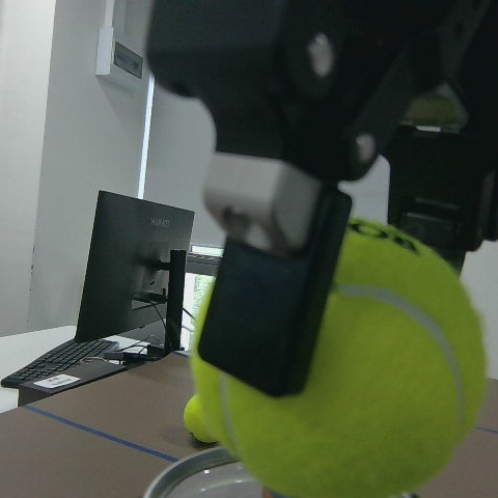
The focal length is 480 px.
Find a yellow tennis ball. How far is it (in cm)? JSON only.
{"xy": [386, 405], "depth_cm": 8.7}
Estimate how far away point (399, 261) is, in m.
0.10
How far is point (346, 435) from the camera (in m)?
0.09
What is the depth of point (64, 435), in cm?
63.3
